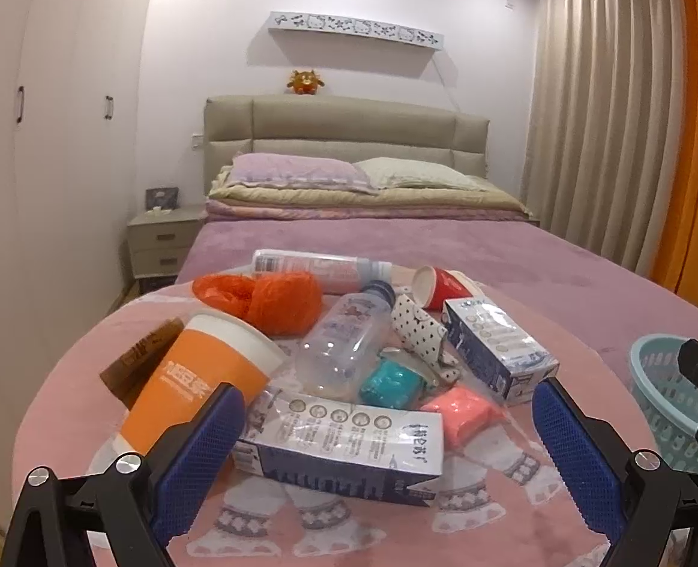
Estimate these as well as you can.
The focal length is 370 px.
Q1. Work out which of the spot at 303,132 and the spot at 435,311 is closer to the camera.
A1. spot at 435,311

Q2. Of the spot at 479,0 and the spot at 683,150, which has the smaller depth?
A2. spot at 683,150

Q3. Determine the distance from the spot at 197,475 to the spot at 479,0. Use m. No need to be exact. Number only.
A3. 3.1

Q4. Which is the closer of the two, the spot at 653,43 or the spot at 252,41?
A4. spot at 653,43

Q5. How far apart, point to point, are the spot at 303,132 and the spot at 252,41 in m? No need to be exact. Number only.
A5. 0.7

Q6. Can you measure the spot at 435,311 to the spot at 653,43 in m? No need to be exact. Number only.
A6. 2.2

